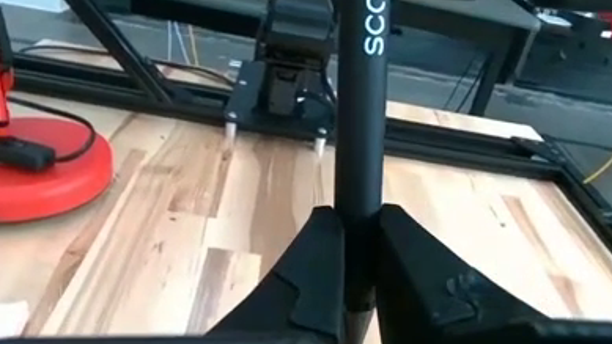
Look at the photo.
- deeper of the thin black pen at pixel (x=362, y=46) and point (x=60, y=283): point (x=60, y=283)
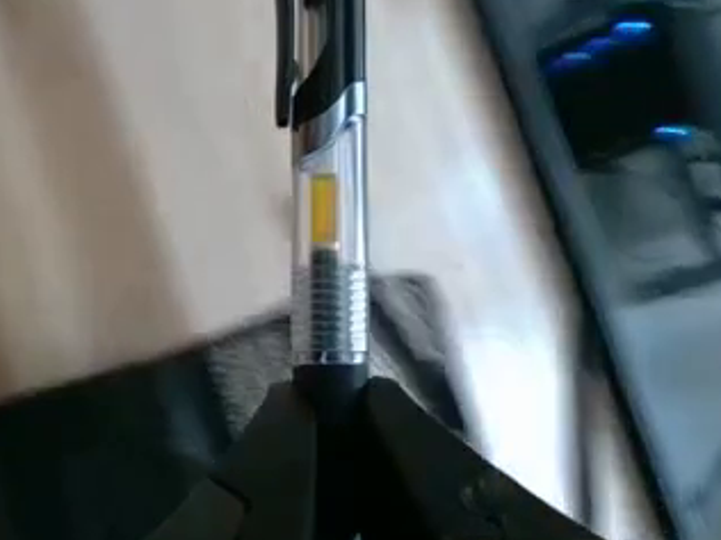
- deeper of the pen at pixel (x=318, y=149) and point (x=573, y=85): point (x=573, y=85)
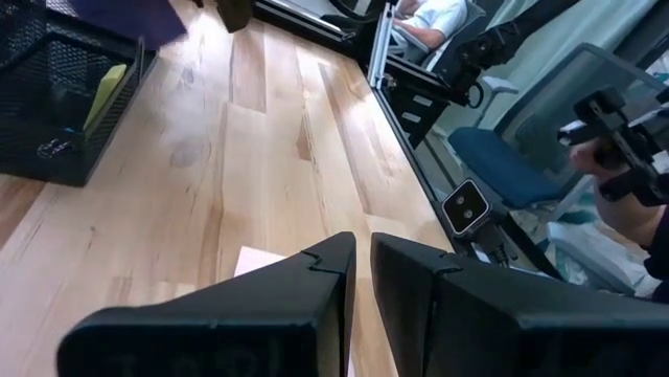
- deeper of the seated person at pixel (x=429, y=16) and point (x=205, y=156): the seated person at pixel (x=429, y=16)
